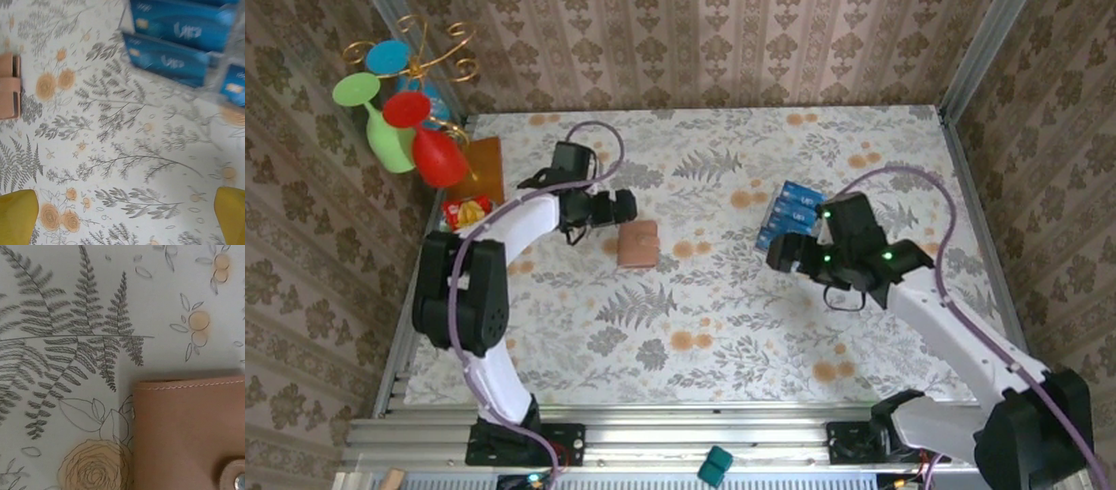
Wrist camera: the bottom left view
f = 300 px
tip-to-snap strap at (244, 480) offset (inches): right 2.4, down 2.2, forward 1.2
in-plane offset from the tool axis to the card holder at (202, 447) (inches): right 1.6, down 1.6
the card holder at (202, 447) along-axis offset from the gripper tips (inches): 1.5
